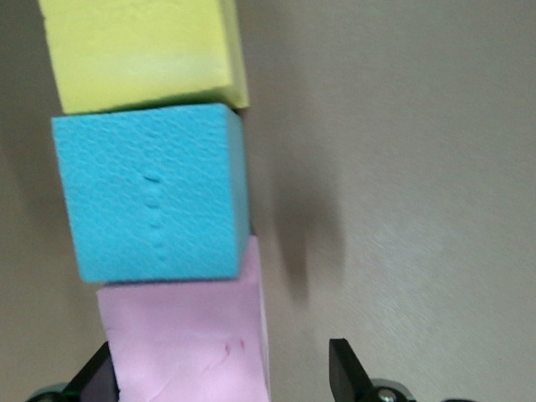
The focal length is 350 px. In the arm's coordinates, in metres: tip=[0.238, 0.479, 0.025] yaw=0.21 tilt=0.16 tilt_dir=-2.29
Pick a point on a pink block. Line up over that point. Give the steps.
Pink block: pixel (189, 345)
Going straight down, the gripper lands at: (227, 343)
Gap right in the image ~ -0.008 m
Gap up in the image ~ 0.018 m
Image right, in the arm's axes = (cos(yaw), sin(yaw)) = (cos(0.21), sin(0.21)) = (0.978, 0.208)
Image up, in the arm's axes = (-sin(yaw), cos(yaw)) = (-0.208, 0.978)
Move = gap right * image right + gap up * image up = -0.008 * (0.978, 0.208) + 0.018 * (-0.208, 0.978) = (-0.012, 0.016) m
New position = tip + move = (0.238, 0.479) + (-0.012, 0.016) = (0.226, 0.495) m
Distance to move = sqrt((-0.012)**2 + 0.016**2) = 0.02000 m
Lined up before moving (within 0.02 m)? 0.02000 >= 0.02, so no
